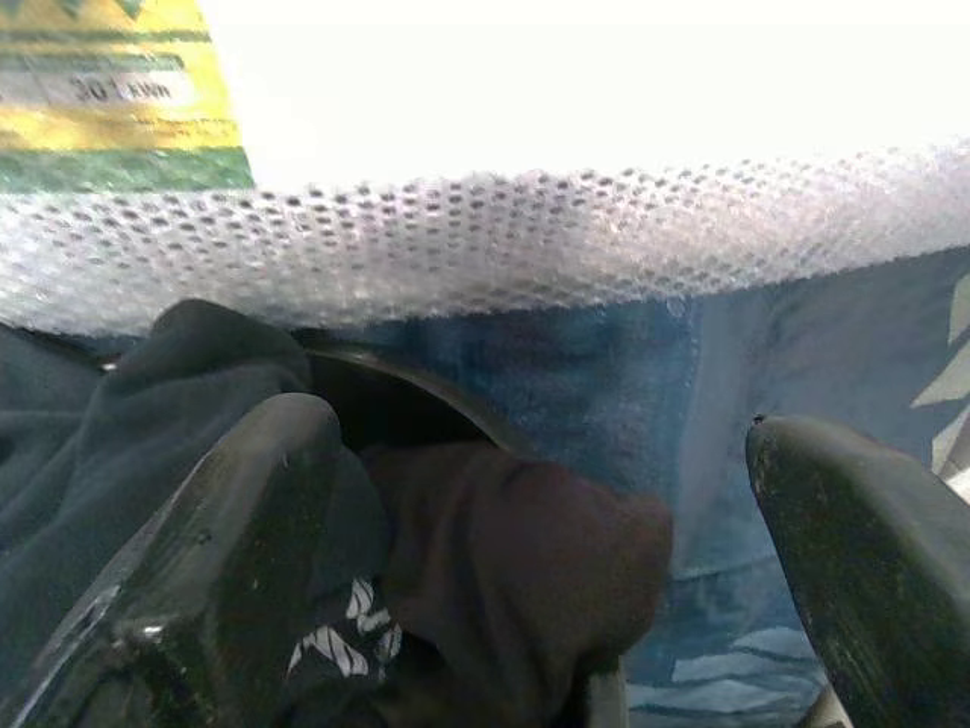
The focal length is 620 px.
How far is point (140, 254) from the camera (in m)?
0.199
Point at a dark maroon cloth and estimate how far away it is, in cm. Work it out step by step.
Pixel: (526, 569)
Edge pixels: (392, 551), (645, 630)
Apparent size = sqrt((645 - 392)**2 + (630 - 551)**2) = 265 px
True size ~ 7.2 cm
Distance = focal length * true size / apparent size = 620 * 7.2 / 265 = 16.8 cm
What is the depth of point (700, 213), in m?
0.215
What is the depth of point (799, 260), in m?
0.246
